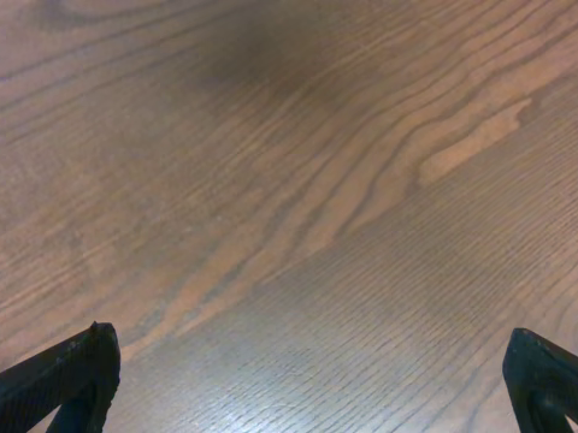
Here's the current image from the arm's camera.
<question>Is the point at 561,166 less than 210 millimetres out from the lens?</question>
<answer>nope</answer>
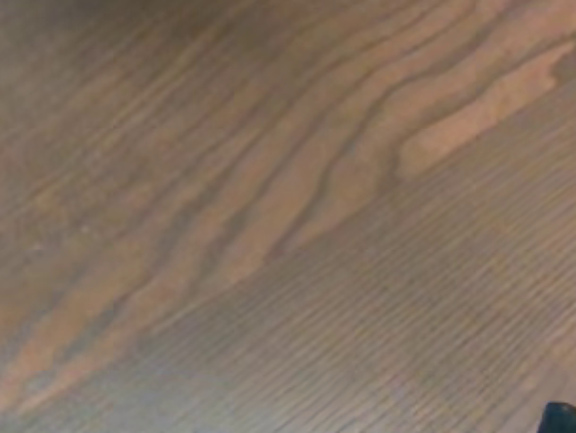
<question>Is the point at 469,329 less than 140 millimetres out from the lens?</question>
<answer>nope</answer>
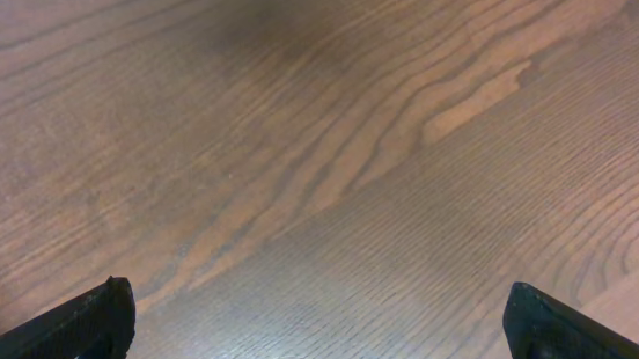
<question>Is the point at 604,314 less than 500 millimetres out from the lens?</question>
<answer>yep</answer>
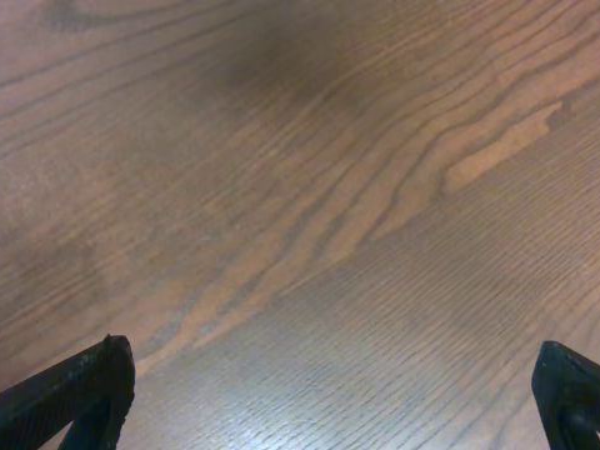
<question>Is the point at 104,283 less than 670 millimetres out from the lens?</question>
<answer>yep</answer>
